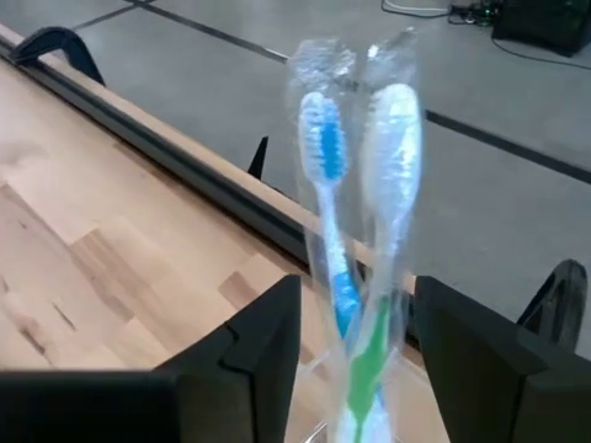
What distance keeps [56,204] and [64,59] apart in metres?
0.26

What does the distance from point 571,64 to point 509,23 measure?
17.51 inches

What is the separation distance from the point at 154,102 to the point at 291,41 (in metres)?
0.90

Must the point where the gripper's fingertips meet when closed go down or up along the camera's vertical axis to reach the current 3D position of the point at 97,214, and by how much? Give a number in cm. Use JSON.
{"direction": "up", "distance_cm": 2.4}

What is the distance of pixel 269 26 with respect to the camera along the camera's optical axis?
2.52 metres

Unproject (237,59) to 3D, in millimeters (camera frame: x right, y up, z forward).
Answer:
(-322, 902, 2251)

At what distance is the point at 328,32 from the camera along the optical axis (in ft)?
7.91

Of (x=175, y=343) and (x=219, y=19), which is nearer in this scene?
(x=175, y=343)

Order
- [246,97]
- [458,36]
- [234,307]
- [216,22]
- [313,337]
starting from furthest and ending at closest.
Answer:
[216,22] → [458,36] → [246,97] → [234,307] → [313,337]

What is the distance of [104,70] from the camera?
2.26 meters

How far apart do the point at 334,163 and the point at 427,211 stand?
140.4 centimetres

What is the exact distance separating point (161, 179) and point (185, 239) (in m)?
0.08

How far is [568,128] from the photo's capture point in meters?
1.68

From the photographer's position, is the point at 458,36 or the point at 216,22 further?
the point at 216,22

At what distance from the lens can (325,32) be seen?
7.919ft

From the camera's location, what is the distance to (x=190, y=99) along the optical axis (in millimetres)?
2013

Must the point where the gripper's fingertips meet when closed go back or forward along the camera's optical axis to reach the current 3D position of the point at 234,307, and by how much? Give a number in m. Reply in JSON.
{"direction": "forward", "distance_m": 0.157}

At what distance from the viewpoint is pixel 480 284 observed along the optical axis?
1.21 meters

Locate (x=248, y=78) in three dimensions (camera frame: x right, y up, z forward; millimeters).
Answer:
(-244, 750, 2109)

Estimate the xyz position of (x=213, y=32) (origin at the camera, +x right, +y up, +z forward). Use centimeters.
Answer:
(-50.5, 117.6, 251.8)

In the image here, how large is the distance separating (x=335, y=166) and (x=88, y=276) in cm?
24.7

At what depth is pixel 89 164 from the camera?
0.38 metres

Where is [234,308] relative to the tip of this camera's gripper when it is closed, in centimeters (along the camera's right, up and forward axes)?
(-5.7, -3.8, 15.6)

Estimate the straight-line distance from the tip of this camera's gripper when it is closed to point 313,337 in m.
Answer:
0.15

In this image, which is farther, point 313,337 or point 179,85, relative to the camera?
point 179,85

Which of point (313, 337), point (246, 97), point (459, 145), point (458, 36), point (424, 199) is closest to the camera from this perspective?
point (313, 337)

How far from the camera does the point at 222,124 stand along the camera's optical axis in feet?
6.04
